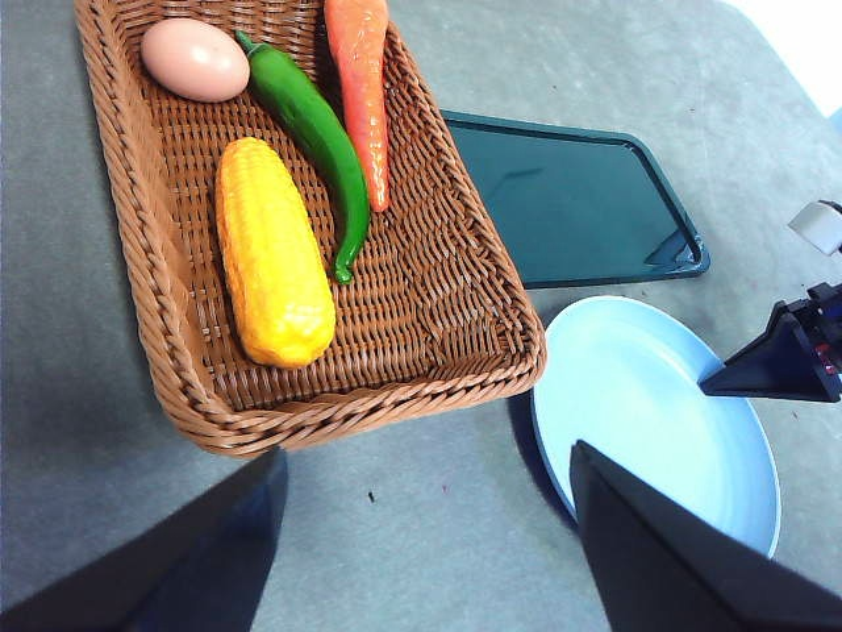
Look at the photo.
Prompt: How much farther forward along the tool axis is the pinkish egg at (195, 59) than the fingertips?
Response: 28.2cm.

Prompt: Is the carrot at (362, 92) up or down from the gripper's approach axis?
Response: Up.

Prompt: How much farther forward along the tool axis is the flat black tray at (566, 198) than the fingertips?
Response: 42.3cm.

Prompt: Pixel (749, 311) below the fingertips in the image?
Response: No.

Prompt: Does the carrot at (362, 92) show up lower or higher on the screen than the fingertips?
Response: Higher.

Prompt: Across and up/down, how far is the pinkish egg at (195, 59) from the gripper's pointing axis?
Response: 14.1cm left / 8.9cm up.

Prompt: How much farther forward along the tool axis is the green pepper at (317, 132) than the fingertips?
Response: 29.2cm.

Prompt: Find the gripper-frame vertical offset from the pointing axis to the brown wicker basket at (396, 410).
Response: 6.2cm down.

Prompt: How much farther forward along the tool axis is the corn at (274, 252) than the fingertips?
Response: 17.7cm.

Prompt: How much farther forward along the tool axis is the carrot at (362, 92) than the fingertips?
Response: 31.1cm.

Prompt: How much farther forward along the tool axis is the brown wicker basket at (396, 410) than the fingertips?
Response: 13.1cm.

